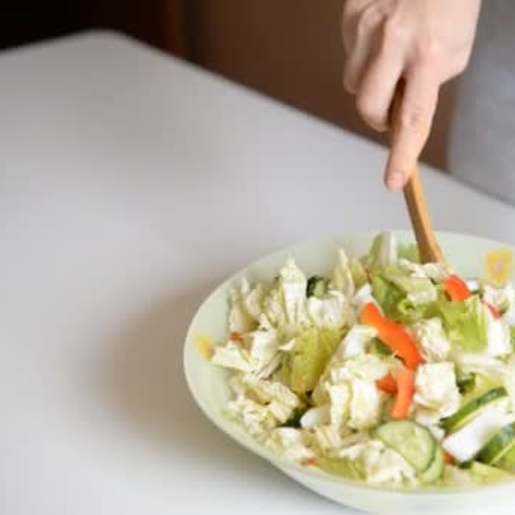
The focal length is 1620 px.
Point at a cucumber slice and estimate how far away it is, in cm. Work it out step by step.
Position in the image: (470, 410)
Endpoints: (443, 428), (503, 389)
Size in pixels = sqrt((503 - 443)^2 + (428 - 389)^2) = 72 px
Real size: about 4.1 cm
Distance = focal length * real size / size in pixels = 1620 * 4.1 / 72 = 92.2 cm
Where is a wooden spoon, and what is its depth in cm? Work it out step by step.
Position in the image: (416, 198)
Endpoints: (398, 85), (431, 262)
Size in pixels = sqrt((431 - 398)^2 + (262 - 85)^2) = 180 px
Real size: about 11.7 cm
Distance = focal length * real size / size in pixels = 1620 * 11.7 / 180 = 105.3 cm
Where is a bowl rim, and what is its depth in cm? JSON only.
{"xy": [404, 491], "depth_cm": 87.8}
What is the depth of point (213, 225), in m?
1.241
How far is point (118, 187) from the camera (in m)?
1.302
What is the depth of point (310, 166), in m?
1.320
